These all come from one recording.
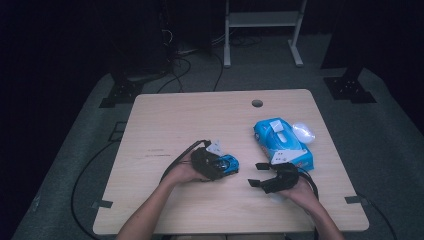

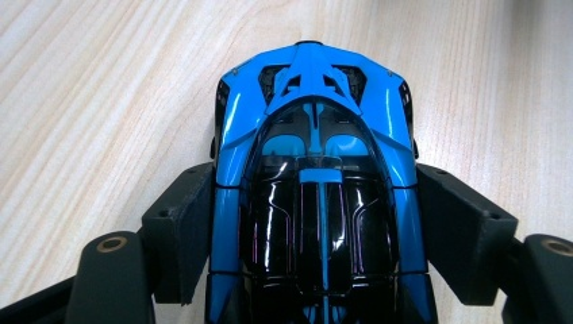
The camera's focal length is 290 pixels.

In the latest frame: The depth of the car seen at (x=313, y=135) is 8.5 cm.
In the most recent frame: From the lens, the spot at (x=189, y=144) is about 12.0 cm away.
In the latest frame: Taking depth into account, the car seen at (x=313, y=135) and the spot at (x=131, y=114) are 8.5 cm apart.
